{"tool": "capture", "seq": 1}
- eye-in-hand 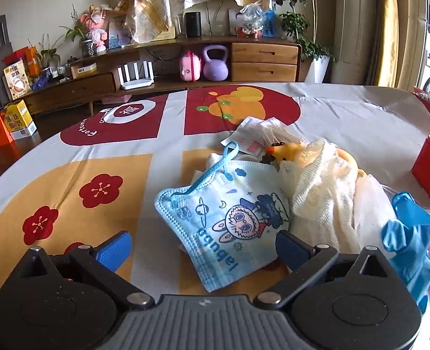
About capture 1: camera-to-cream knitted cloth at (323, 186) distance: 15.8 cm.
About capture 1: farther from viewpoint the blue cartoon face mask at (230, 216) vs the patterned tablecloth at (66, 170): The patterned tablecloth.
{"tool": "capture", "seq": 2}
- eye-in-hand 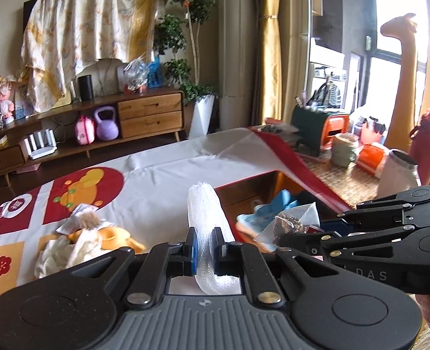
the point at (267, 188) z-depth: 47.2 cm.
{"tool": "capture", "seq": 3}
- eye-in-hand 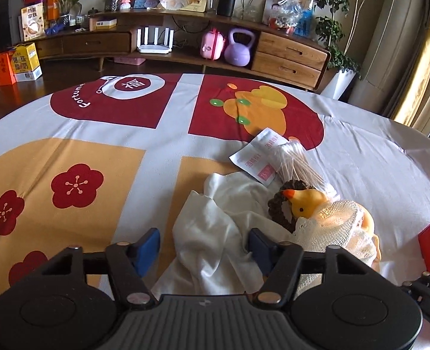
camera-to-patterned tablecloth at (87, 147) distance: 21.6 cm.
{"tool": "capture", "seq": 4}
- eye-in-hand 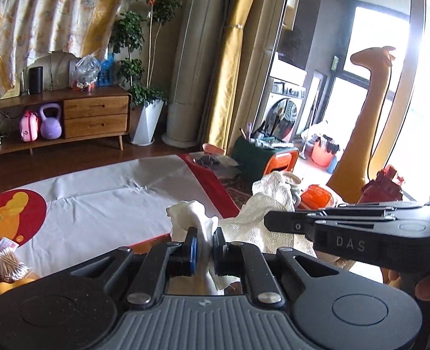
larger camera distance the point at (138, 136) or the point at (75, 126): The point at (138, 136).
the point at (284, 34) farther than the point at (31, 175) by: 94.3 cm.
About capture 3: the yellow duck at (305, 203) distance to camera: 16.3 cm.
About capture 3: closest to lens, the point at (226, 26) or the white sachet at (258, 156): The white sachet at (258, 156).
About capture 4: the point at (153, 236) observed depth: 44.8 cm.
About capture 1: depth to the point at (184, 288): 14.8 cm.
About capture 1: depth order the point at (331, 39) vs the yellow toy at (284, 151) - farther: The point at (331, 39).
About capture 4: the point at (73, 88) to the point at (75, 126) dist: 34.9 cm.
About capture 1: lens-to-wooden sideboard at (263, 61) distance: 142.0 cm.
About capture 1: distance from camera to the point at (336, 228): 13.9 cm.
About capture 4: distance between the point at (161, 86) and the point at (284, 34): 156.1 cm.
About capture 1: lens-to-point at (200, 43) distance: 135.9 cm.
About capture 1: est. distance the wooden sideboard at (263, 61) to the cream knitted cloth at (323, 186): 152.6 cm.
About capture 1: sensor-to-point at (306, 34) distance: 141.9 cm.
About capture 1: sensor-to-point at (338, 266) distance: 8.2 cm.
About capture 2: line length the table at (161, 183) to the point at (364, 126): 266.1 cm.
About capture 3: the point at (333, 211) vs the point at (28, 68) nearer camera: The point at (333, 211).
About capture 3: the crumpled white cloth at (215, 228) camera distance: 15.3 cm.
